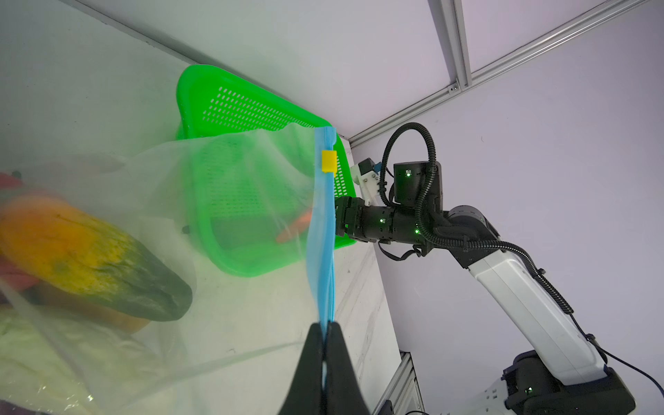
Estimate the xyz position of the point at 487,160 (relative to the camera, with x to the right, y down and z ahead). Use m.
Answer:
(0.467, -0.117, 0.674)

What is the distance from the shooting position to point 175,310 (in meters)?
0.274

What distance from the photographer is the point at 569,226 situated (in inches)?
22.82

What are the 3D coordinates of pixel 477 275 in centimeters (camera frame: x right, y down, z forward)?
(21.2, 9.4, 32.7)

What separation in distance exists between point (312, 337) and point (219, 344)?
0.293 metres

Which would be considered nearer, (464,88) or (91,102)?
(91,102)

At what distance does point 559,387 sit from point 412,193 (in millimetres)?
303

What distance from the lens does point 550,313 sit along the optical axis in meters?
0.298

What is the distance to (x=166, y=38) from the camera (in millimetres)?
376

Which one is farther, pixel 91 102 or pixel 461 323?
pixel 461 323

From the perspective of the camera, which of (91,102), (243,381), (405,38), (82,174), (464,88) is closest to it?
(82,174)

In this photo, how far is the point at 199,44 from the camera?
39.7 centimetres

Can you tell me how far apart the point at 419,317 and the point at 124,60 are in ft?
3.009

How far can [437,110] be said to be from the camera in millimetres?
745

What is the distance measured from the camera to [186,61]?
39.9cm

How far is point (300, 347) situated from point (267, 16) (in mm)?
526

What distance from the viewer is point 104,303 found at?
22.4 centimetres
